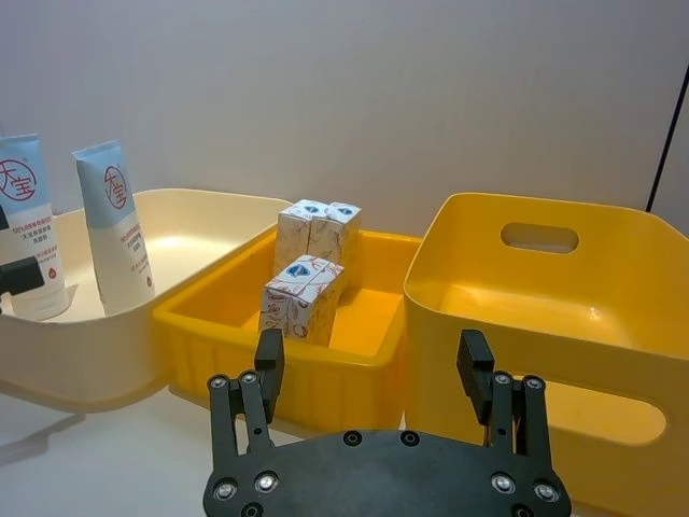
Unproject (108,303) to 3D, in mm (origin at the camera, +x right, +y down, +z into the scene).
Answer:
(-221, 41, 390)

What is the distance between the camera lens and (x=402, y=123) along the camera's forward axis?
19.05 inches

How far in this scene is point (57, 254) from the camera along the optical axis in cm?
42.9

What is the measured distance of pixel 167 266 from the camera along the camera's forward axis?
550mm

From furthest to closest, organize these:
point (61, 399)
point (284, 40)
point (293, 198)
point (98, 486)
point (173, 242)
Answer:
1. point (173, 242)
2. point (293, 198)
3. point (284, 40)
4. point (61, 399)
5. point (98, 486)

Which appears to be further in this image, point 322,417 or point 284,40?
point 284,40

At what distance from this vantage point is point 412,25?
1.454 feet

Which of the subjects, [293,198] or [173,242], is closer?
[293,198]

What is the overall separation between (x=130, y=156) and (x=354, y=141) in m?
0.36

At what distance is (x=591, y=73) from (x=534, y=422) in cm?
39.4

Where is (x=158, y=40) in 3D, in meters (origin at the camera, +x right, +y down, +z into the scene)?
(-0.250, -0.291, 0.558)

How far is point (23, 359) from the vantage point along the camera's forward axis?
30.0 centimetres

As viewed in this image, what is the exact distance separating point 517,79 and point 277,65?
27.7cm

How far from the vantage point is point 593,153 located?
1.398 ft

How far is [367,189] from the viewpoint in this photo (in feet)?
1.73

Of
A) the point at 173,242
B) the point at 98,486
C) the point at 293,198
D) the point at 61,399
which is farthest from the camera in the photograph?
the point at 173,242

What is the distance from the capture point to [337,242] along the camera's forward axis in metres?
0.42

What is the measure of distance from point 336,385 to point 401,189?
299mm

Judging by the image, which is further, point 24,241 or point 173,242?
point 173,242

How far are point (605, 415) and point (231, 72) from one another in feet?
1.79

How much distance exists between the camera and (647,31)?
37.6 cm

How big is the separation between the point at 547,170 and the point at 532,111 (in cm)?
6.4

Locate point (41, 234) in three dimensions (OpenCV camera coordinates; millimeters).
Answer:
(-297, -24, 408)
